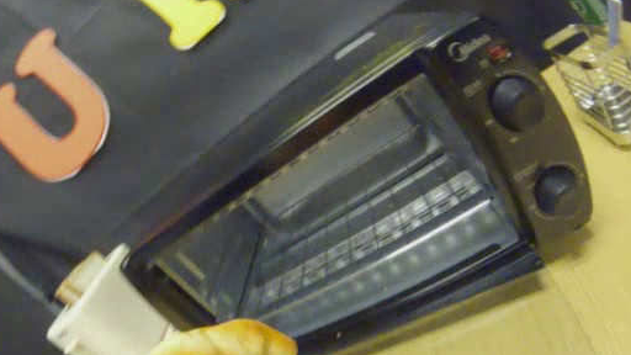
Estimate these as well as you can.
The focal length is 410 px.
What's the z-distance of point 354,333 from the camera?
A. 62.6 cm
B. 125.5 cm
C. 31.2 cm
C.
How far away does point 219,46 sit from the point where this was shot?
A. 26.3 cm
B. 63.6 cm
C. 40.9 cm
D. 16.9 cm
B.
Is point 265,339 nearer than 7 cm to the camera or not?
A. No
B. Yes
A.
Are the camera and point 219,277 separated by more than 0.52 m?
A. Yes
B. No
B.
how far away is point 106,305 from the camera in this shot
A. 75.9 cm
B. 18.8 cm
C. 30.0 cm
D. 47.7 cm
D.
